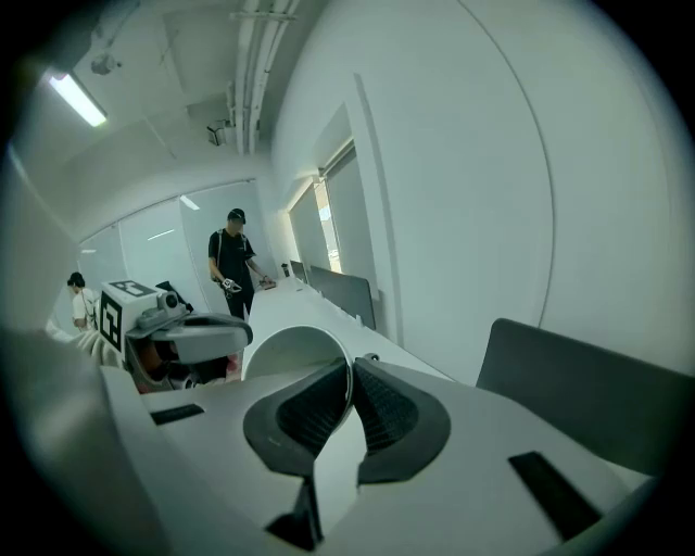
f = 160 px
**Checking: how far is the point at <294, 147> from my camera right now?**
1.135m.

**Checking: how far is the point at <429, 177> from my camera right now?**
0.417m.

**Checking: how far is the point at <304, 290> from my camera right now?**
1.552m.

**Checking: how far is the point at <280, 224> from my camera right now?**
2.503m.

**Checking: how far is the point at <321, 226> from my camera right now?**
1.481m.

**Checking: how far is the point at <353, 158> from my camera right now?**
0.876m.

